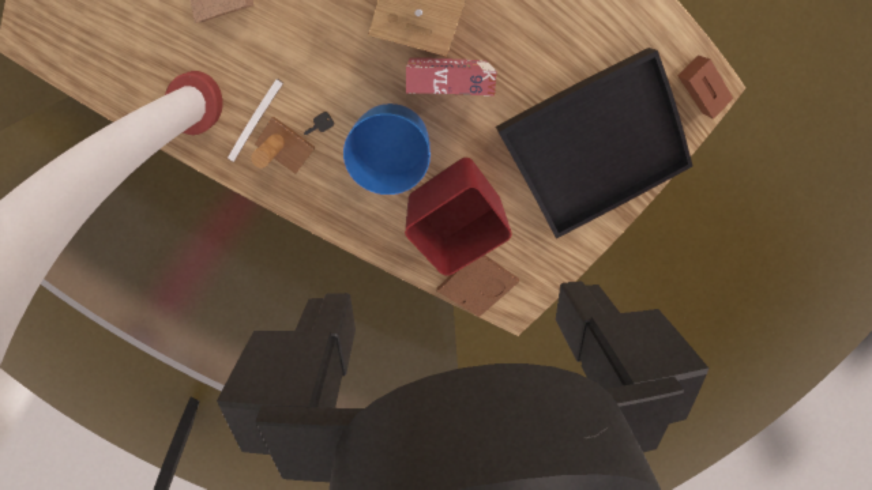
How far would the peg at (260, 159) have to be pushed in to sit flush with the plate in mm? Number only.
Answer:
62
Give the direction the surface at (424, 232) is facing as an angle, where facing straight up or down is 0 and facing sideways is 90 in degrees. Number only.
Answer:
90
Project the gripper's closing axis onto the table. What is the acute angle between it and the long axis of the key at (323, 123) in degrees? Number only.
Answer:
26
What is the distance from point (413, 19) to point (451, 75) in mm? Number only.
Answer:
84
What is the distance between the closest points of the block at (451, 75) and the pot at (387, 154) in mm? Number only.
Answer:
33
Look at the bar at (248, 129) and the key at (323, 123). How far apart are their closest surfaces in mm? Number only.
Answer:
61
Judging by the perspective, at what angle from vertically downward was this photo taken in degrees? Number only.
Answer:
33
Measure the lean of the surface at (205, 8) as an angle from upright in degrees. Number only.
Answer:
90
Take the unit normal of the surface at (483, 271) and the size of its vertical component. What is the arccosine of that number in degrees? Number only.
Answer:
1
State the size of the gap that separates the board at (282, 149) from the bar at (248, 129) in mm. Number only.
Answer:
14
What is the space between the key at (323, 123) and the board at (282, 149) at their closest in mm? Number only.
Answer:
6
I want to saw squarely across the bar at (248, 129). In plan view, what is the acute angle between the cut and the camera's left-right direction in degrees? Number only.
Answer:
43
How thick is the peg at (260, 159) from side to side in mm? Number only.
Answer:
24
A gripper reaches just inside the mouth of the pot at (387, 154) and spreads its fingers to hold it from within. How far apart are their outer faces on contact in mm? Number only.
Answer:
101
